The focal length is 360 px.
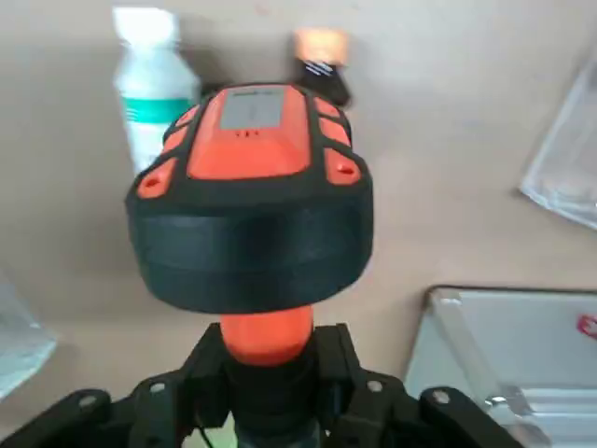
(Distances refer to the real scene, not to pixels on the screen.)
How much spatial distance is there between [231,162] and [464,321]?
27.1cm

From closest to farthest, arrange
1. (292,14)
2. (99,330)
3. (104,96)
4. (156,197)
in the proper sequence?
(156,197)
(292,14)
(104,96)
(99,330)

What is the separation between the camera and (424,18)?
0.225 m

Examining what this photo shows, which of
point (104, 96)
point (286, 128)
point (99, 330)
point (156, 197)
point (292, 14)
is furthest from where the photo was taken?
point (99, 330)

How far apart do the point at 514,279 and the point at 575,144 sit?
0.127 meters

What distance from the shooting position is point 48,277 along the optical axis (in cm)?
32.0

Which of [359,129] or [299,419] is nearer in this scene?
[299,419]

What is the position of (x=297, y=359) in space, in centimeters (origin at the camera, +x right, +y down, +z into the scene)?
(-0.1, 4.1, 11.1)

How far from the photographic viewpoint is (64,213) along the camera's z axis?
0.288 metres

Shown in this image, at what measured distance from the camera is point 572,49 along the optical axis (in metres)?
0.236

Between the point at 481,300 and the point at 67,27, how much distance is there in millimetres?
372

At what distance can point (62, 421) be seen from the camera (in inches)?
3.39

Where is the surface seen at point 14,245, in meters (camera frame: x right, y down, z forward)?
(-0.242, 0.014, 0.302)

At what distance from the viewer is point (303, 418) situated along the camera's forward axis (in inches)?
4.64

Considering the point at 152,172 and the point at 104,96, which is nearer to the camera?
the point at 152,172

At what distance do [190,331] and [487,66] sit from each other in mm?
336

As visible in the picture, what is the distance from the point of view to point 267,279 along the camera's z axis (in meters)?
0.075

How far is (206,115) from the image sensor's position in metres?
0.111

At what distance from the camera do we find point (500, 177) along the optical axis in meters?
0.280

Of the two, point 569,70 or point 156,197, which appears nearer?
point 156,197

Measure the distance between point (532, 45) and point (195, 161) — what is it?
25.1cm

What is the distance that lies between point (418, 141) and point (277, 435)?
219 mm

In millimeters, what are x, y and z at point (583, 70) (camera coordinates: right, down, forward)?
(190, -106, 242)
